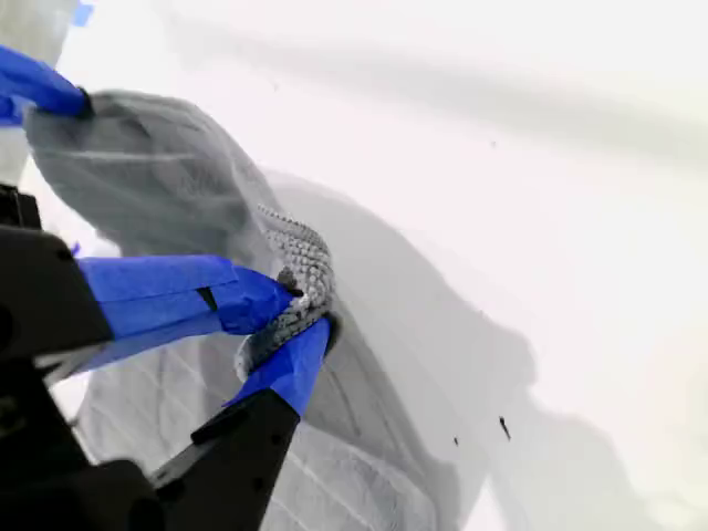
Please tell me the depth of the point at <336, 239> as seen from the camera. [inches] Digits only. 10.5
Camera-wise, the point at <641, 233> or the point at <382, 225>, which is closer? point at <641, 233>
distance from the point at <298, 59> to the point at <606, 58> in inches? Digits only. 7.1
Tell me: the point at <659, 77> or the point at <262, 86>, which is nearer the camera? point at <659, 77>
